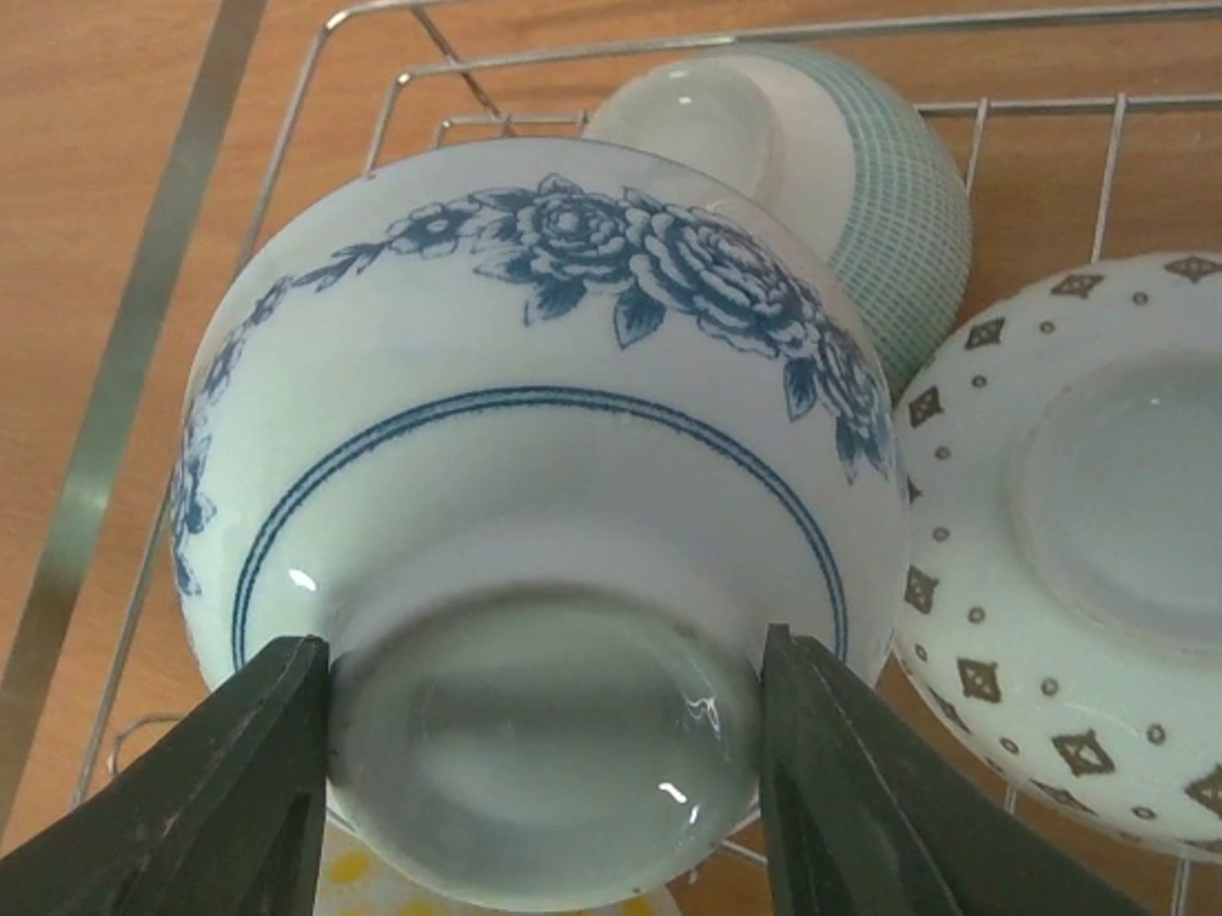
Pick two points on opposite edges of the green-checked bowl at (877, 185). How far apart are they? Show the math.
Real size ≈ 8.5 cm
Edge pixels: (680, 62), (960, 300)
Size in pixels = √((960 - 680)² + (300 - 62)²) = 367 px
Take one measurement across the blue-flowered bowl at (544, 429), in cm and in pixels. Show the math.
Real size ≈ 7.9 cm
Edge pixels: (331, 710), (799, 241)
Size in pixels = √((799 - 331)² + (710 - 241)²) = 663 px
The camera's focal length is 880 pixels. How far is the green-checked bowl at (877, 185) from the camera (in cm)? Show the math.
Distance = focal length · real size / size in pixels = 880 · 8.5 / 367 = 20.4 cm
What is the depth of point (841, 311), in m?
0.112
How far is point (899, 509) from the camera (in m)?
0.109
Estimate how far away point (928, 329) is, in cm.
19.9
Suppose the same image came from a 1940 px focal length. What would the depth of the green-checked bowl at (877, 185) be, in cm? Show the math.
Distance = focal length · real size / size in pixels = 1940 · 8.5 / 367 = 44.9 cm
